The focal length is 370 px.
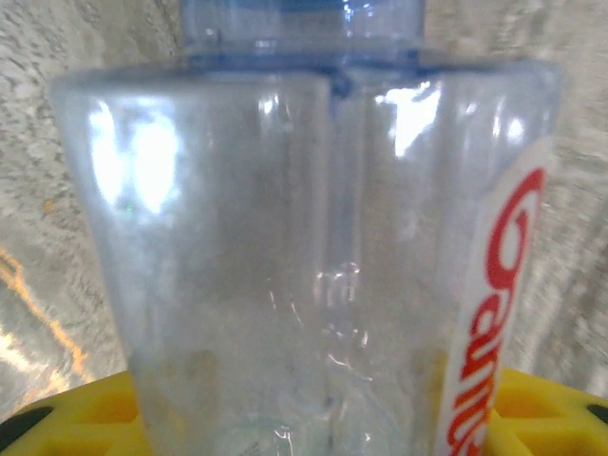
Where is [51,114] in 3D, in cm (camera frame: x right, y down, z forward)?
(-5.5, -2.4, 7.9)

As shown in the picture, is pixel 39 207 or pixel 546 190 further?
pixel 546 190

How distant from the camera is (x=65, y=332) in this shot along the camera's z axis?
95 millimetres

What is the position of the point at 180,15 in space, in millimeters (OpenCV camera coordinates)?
(-28, -47, 81)

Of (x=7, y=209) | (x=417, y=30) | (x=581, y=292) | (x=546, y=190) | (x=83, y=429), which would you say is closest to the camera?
(x=83, y=429)

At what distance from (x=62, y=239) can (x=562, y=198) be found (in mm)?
173

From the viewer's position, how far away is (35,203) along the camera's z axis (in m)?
0.08

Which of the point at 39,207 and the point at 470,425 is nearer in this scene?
the point at 470,425

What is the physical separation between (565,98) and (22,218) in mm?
169

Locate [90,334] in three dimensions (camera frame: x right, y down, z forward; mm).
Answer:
(-58, 28, 98)

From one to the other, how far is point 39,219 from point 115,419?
49mm

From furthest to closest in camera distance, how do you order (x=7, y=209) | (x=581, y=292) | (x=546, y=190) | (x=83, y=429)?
1. (x=581, y=292)
2. (x=546, y=190)
3. (x=7, y=209)
4. (x=83, y=429)

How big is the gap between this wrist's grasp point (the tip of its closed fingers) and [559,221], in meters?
0.12

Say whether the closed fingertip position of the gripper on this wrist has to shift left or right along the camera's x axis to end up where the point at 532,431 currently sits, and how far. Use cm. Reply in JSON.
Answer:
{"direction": "right", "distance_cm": 3.3}

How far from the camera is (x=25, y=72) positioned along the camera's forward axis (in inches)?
2.95

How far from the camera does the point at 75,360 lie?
99 mm

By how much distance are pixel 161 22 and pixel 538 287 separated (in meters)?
0.17

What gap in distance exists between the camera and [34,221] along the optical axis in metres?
0.08

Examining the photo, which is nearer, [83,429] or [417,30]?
[83,429]

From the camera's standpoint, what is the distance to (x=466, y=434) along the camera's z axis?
0.195 ft

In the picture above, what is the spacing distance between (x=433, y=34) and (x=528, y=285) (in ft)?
0.37

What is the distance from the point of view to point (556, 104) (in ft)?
0.43

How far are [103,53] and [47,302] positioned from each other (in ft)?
0.20

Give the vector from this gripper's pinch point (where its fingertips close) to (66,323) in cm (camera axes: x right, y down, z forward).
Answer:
(-6.3, -1.1, 0.2)

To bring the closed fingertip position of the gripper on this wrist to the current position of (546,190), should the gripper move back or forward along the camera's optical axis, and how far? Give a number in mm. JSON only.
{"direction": "forward", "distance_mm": 51}

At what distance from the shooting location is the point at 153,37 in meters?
0.08

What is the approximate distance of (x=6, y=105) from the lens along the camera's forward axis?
76 millimetres
